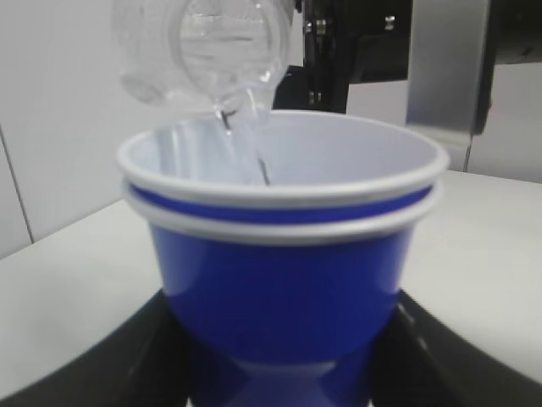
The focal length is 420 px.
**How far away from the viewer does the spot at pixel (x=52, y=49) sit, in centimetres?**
40.6 centimetres

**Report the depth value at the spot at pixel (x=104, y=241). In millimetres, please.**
428 millimetres

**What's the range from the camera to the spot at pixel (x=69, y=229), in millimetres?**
451 millimetres

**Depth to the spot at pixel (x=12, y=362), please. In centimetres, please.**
28.3 centimetres

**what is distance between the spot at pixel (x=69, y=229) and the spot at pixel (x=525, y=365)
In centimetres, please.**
42.8 centimetres

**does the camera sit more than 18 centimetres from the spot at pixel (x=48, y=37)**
yes

